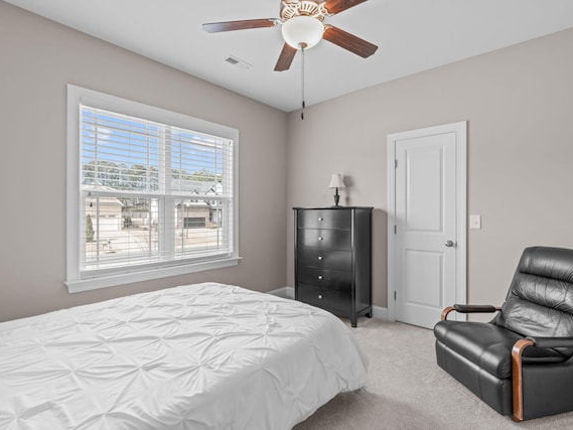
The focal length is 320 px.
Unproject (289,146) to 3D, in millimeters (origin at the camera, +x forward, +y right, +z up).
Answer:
(4731, 46, 1024)

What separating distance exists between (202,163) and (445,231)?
2.78 meters

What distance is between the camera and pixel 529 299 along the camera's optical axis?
7.77 ft

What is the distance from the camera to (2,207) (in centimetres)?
229

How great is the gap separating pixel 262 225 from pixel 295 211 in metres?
0.59

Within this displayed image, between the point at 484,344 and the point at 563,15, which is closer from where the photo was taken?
the point at 484,344

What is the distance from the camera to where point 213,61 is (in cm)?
320

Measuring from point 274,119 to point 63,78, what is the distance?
2.59 meters

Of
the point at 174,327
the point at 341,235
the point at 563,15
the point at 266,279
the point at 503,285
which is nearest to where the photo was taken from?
the point at 174,327

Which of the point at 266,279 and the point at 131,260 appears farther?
the point at 266,279

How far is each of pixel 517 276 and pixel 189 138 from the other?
3377 millimetres

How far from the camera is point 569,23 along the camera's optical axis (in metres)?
2.55

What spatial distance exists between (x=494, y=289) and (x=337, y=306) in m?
1.57

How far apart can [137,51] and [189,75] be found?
591mm

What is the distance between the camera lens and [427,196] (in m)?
3.42

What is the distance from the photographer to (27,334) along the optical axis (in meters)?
1.69

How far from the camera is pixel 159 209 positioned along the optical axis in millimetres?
3293

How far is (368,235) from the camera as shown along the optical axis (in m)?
3.80

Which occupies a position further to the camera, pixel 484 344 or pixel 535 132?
pixel 535 132

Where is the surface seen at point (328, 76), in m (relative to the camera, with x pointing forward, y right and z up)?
(3.50, 0.47, 1.54)

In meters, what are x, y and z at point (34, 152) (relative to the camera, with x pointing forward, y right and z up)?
(2.43, -1.94, 0.48)

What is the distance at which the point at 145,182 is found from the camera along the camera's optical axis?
3160mm

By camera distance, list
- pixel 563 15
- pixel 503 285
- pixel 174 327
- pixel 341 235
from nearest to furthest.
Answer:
pixel 174 327 → pixel 563 15 → pixel 503 285 → pixel 341 235
